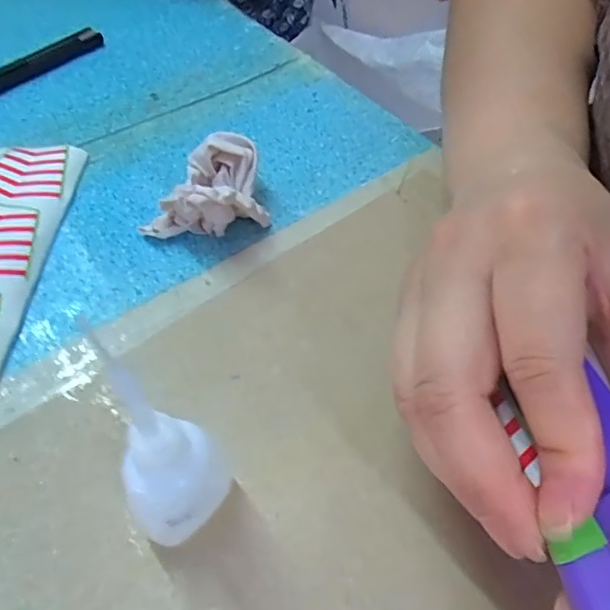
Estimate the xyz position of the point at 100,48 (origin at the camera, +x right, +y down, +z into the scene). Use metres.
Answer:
(-0.147, -0.183, 0.378)

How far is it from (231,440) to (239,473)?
1.4 centimetres

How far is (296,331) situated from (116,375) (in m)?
0.081

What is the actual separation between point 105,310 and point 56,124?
0.485 feet

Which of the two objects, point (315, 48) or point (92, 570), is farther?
point (315, 48)

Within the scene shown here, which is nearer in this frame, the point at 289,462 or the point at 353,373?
the point at 289,462

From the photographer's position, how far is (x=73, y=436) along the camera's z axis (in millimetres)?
208

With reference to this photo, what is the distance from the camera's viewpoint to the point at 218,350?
0.771 ft

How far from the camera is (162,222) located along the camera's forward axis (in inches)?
10.56

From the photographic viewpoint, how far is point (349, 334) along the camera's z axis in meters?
0.244

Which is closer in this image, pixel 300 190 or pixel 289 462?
pixel 289 462

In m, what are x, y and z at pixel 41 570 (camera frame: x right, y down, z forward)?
(-0.090, 0.090, 0.180)

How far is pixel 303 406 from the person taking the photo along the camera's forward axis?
221 mm

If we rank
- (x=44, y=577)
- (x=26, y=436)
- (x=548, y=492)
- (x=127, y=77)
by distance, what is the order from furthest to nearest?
(x=127, y=77) → (x=26, y=436) → (x=44, y=577) → (x=548, y=492)

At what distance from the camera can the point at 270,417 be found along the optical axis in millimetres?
217

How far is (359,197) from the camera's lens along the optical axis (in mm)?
303

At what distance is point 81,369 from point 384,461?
0.133m

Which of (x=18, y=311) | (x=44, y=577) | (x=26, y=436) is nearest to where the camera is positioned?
(x=44, y=577)

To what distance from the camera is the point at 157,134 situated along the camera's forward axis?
0.326 meters

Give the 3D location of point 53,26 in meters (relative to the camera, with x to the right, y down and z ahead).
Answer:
(-0.188, -0.207, 0.393)

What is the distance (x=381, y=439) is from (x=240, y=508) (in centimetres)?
6.1

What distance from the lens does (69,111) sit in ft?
1.099

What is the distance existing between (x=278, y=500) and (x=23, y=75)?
0.322 metres
